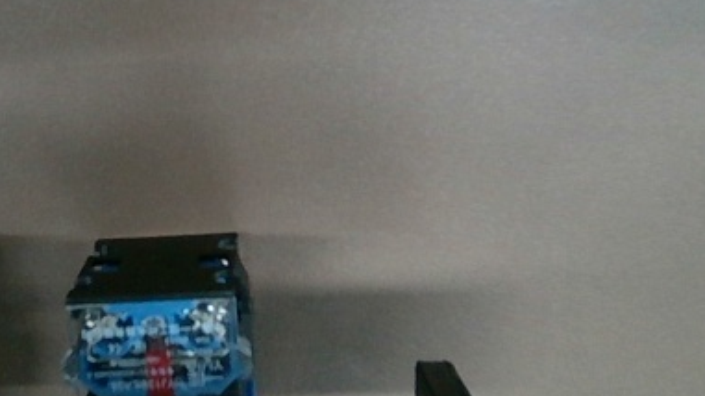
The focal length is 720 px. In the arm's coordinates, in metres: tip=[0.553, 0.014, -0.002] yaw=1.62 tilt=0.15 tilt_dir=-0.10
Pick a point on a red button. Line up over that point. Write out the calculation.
Red button: pixel (158, 354)
Spot straight below the gripper: (205, 376)
Gap right in the picture ~ -0.007 m
Gap up in the picture ~ 0.017 m
Picture right, in the arm's axes = (cos(yaw), sin(yaw)) = (cos(1.62), sin(1.62)) = (-0.049, 0.999)
Picture up, in the arm's axes = (-sin(yaw), cos(yaw)) = (-0.999, -0.049)
Move = gap right * picture right + gap up * picture up = -0.007 * (-0.049, 0.999) + 0.017 * (-0.999, -0.049) = (-0.017, -0.008) m
Goal = tip + move = (0.553, 0.014) + (-0.017, -0.008) = (0.536, 0.006) m
Length of the move = sqrt((-0.017)**2 + (-0.008)**2) = 0.019 m
Already lined up (within 0.02 m)? 0.019 < 0.02, so yes
